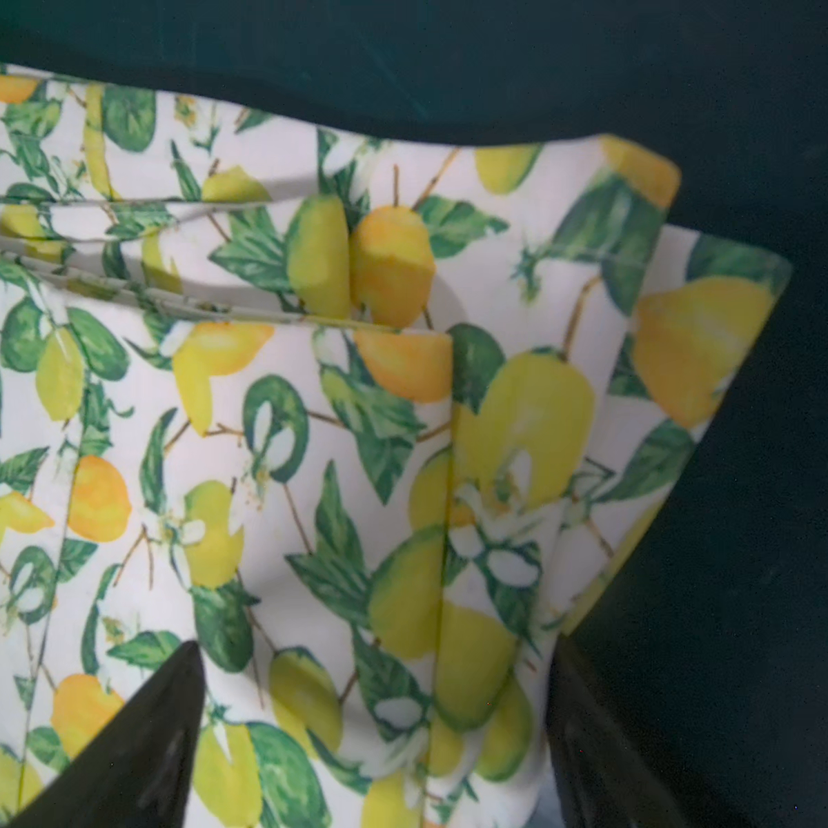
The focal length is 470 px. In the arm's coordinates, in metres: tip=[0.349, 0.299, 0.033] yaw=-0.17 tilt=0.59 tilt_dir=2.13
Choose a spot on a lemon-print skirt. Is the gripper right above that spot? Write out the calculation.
Lemon-print skirt: at (275, 389)
Spot straight below the gripper: (363, 667)
Error right in the image ≈ -0.011 m
Error up in the image ≈ 0.053 m
Image right, in the arm's axes = (cos(yaw), sin(yaw)) = (cos(-0.17), sin(-0.17)) = (0.986, -0.169)
Image up, in the arm's axes = (-sin(yaw), cos(yaw)) = (0.169, 0.986)
Move = error right × image right + error up × image up = -0.011 × (0.986, -0.169) + 0.053 × (0.169, 0.986) = (-0.002, 0.054) m
Goal = tip + move = (0.349, 0.299) + (-0.002, 0.054) = (0.347, 0.353) m
Distance to move = √((-0.002)² + 0.054²) = 0.054 m
Lined up (within 0.02 m)? 0.054 ≥ 0.02, so no
